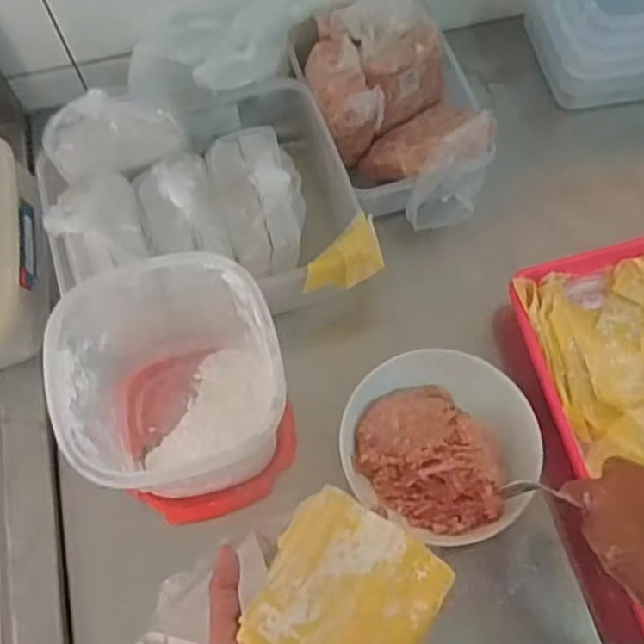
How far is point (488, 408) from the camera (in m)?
0.593
